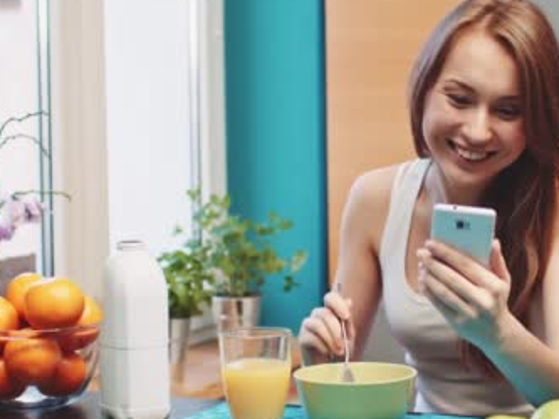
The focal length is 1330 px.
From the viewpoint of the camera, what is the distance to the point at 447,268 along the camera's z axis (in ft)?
5.26

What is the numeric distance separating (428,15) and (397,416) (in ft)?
5.48

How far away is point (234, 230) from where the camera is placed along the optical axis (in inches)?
121

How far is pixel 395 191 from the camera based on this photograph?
2.25 m

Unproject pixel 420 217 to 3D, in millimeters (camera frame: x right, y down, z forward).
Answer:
(236, 13, 2211)

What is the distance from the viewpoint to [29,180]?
2.82m

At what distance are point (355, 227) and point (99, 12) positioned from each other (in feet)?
3.10

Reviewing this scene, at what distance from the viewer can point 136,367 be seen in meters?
1.72

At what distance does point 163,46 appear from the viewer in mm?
3369

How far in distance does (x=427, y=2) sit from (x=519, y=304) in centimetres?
124

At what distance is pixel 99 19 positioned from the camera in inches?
115

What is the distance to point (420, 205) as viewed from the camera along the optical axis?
2222 mm

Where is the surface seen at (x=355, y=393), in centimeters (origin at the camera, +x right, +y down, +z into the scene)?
(9, 22, 157)

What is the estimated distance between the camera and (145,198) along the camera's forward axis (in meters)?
3.32

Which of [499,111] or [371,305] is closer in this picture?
[499,111]

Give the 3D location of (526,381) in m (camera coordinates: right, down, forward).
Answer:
(0.34, 0.24, 1.81)

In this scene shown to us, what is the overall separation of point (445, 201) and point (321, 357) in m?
0.37

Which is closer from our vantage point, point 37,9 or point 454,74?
point 454,74

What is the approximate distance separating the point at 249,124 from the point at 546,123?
1556 millimetres

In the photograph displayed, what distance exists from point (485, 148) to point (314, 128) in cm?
139

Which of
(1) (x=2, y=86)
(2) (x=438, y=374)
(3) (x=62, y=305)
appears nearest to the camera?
(3) (x=62, y=305)

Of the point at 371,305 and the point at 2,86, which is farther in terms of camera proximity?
the point at 2,86

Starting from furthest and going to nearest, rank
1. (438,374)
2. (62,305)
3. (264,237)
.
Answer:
(264,237) → (438,374) → (62,305)
